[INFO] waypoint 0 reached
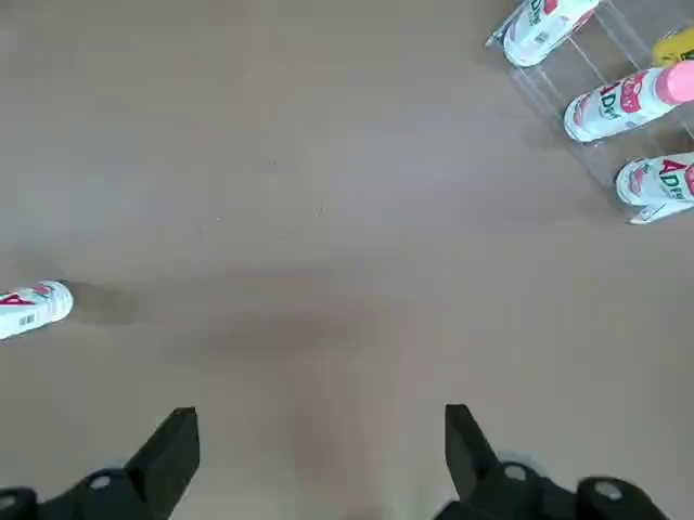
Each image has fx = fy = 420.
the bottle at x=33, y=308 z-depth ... 23.3 inches
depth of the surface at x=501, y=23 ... 23.3 inches
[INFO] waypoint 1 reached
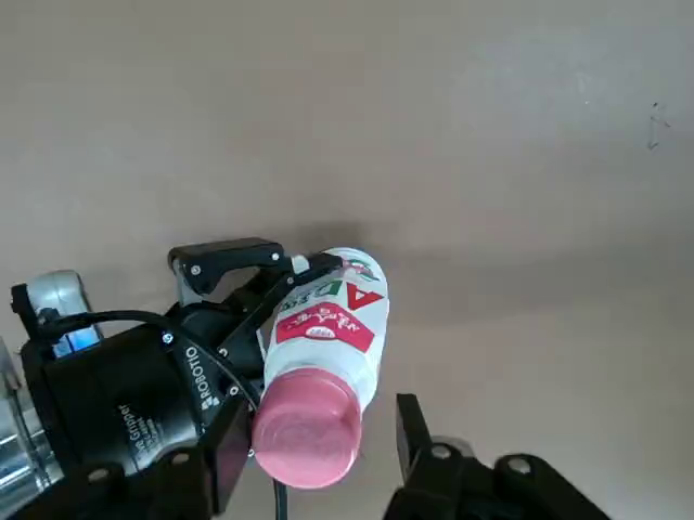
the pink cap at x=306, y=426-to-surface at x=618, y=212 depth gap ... 6.5 inches
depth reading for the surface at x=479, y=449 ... 14.3 inches
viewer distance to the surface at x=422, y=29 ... 11.7 inches
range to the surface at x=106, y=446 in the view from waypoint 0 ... 28.1 inches
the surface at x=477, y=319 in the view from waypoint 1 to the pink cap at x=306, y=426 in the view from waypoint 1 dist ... 8.8 inches
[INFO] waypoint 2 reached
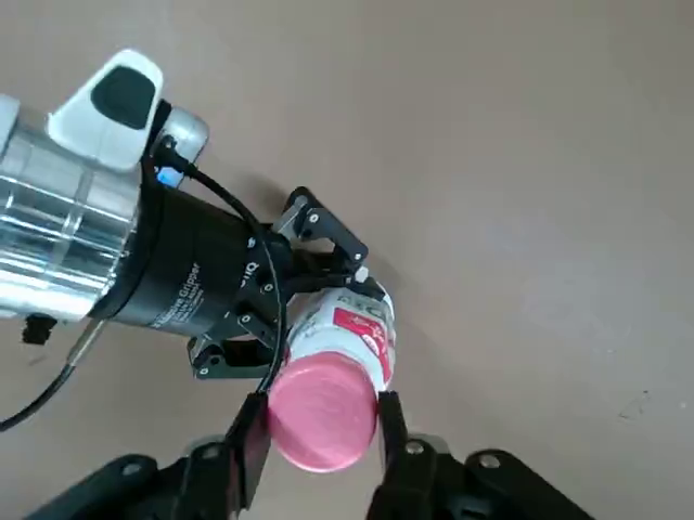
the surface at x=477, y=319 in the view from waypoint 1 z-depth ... 13.3 inches
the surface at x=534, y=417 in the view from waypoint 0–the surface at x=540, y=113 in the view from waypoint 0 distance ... 18.5 inches
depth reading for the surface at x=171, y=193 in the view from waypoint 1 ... 13.1 inches
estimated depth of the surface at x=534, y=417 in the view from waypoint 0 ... 26.3 inches
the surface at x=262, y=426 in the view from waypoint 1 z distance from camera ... 5.9 inches
